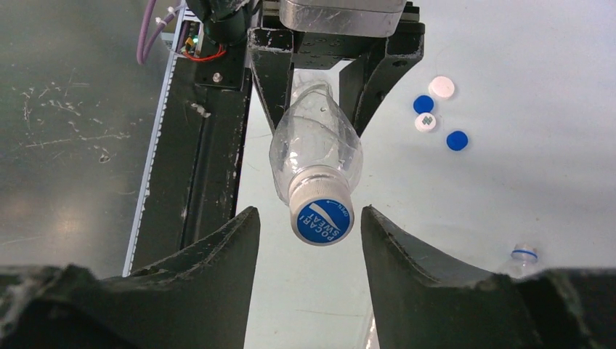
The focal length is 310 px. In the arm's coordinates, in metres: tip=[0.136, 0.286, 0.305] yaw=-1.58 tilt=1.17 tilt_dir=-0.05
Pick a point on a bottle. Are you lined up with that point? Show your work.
Bottle: at (315, 148)
Spot straight below the gripper: (309, 212)
Error right in the image: about 0.005 m
Error up in the image: about 0.038 m
Image right, in the arm's axes = (cos(yaw), sin(yaw)) = (cos(-1.58), sin(-1.58)) = (-0.009, -1.000)
Image up, in the arm's axes = (-sin(yaw), cos(yaw)) = (1.000, -0.009)
Move = error right * image right + error up * image up = 0.005 * (-0.009, -1.000) + 0.038 * (1.000, -0.009) = (0.038, -0.005) m
Goal = tip + move = (0.136, 0.286) + (0.038, -0.005) = (0.174, 0.281) m
Distance to move = sqrt(0.038^2 + (-0.005)^2) = 0.038 m
Lined up (within 0.02 m)? 0.038 >= 0.02, so no
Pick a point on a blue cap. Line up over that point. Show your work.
Blue cap: at (424, 102)
Spot straight below the gripper: (309, 212)
Error right in the image: about 0.207 m
Error up in the image: about 0.227 m
Image right, in the arm's axes = (cos(yaw), sin(yaw)) = (cos(-1.58), sin(-1.58)) = (-0.009, -1.000)
Image up, in the arm's axes = (-sin(yaw), cos(yaw)) = (1.000, -0.009)
Move = error right * image right + error up * image up = 0.207 * (-0.009, -1.000) + 0.227 * (1.000, -0.009) = (0.225, -0.209) m
Goal = tip + move = (0.136, 0.286) + (0.225, -0.209) = (0.361, 0.077) m
Distance to move = sqrt(0.225^2 + (-0.209)^2) = 0.307 m
Already lined up (within 0.02 m)? 0.307 >= 0.02, so no
